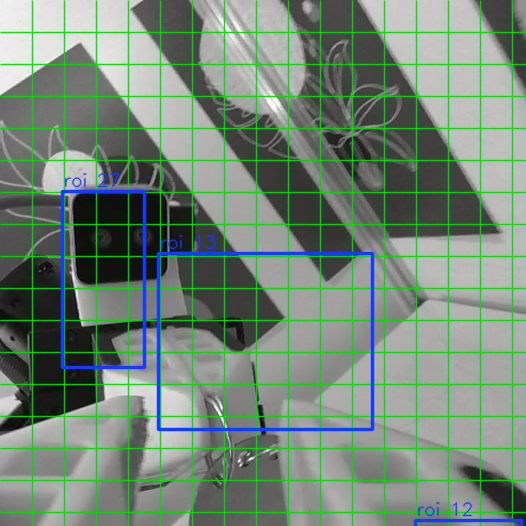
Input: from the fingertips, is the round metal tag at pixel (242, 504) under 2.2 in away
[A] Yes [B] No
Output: [A] Yes
